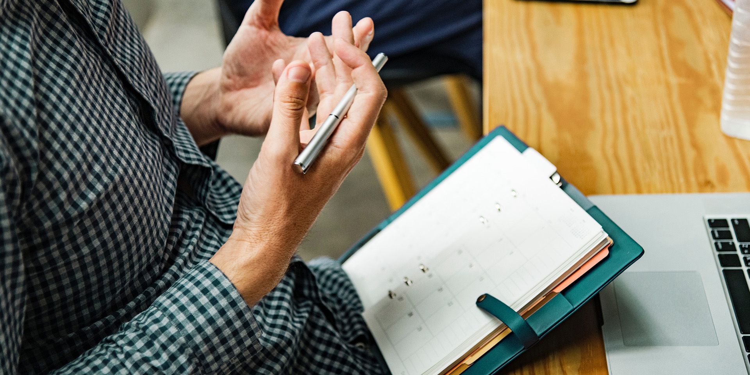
- width of the silver pen (centimeters): 1.2
- object length the silver pen (centimeters): 13.0
